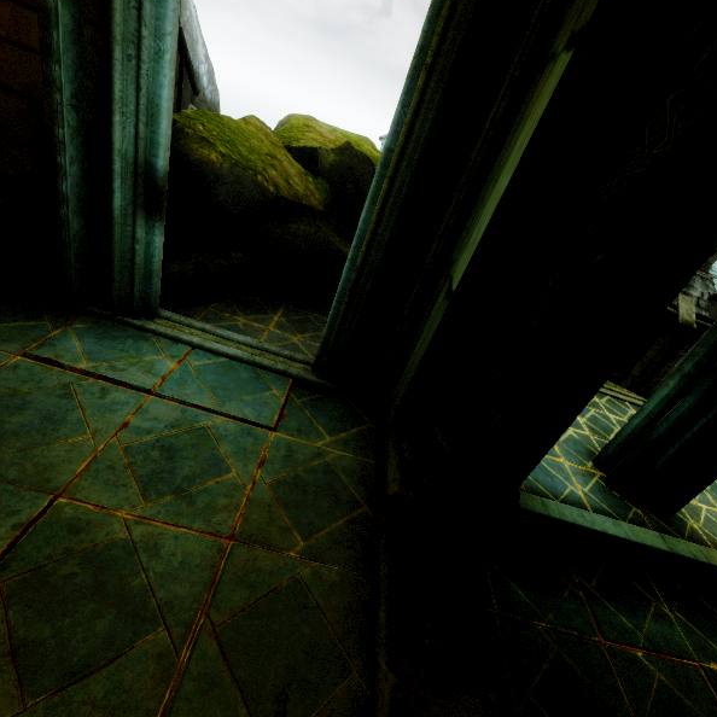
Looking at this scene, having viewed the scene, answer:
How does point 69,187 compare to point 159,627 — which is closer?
point 159,627

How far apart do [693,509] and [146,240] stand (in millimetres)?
8132

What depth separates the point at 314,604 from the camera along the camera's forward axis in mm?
2346

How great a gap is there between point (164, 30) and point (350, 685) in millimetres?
4566

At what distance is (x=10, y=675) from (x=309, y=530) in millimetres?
1625

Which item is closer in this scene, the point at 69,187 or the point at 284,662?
the point at 284,662

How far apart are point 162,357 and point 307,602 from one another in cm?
263

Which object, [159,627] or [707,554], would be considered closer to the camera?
[159,627]

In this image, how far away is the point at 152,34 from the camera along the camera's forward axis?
9.88ft

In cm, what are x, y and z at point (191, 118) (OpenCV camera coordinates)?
(-260, -372, 618)

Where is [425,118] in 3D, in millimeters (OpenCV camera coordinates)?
(516, -1840, 3021)

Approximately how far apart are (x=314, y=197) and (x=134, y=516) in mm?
6883

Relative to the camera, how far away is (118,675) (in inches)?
72.3

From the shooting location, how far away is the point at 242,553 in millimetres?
2466

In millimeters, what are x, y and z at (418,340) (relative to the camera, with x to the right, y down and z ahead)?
(535, -151, 3458)

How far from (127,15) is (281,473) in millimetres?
3548

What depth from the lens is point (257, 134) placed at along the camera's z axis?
25.0ft

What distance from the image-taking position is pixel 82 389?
3.21m

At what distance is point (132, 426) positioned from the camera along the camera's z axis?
3062mm

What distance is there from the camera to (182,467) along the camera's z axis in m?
2.90

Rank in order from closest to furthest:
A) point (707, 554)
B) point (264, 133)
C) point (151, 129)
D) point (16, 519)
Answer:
point (16, 519)
point (151, 129)
point (707, 554)
point (264, 133)

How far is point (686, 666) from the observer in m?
3.71

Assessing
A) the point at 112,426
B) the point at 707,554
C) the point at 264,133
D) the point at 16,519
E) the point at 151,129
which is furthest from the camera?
the point at 264,133
